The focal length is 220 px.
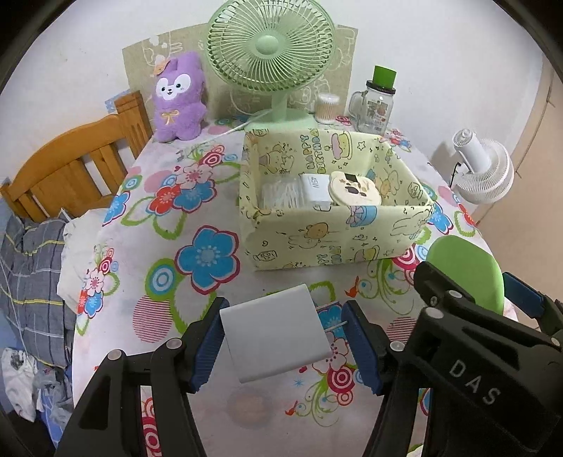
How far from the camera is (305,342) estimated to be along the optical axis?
0.288 feet

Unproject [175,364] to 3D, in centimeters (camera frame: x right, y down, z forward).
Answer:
(-3.9, 4.2, 6.2)

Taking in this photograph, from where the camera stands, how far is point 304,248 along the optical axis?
20.8 cm

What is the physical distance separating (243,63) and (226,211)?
9.72 inches

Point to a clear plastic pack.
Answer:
(280, 193)

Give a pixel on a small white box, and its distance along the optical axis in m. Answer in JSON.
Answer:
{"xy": [315, 190], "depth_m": 0.277}

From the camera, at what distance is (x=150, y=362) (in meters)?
0.062

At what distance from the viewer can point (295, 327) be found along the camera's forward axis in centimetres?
9.2

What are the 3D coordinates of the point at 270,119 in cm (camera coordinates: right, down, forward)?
(-3.0, -28.4, 42.7)

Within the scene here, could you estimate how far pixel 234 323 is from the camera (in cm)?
9.3

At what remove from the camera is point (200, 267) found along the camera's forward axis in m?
0.245

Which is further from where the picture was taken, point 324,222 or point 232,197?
point 232,197

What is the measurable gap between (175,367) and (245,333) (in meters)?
0.037

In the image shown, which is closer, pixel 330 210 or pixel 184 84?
pixel 330 210

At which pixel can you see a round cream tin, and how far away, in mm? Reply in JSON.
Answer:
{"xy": [354, 188], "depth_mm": 273}

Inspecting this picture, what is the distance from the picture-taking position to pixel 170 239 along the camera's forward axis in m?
0.267

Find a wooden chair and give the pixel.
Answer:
(70, 168)

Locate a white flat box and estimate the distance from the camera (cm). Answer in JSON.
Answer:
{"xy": [273, 336], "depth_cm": 9.0}

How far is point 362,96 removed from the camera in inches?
15.77

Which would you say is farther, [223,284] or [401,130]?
[401,130]

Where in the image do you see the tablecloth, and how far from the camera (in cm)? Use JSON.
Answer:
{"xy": [169, 246], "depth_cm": 26.0}

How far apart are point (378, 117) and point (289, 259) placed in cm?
42.1

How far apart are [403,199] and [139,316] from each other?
34.5cm
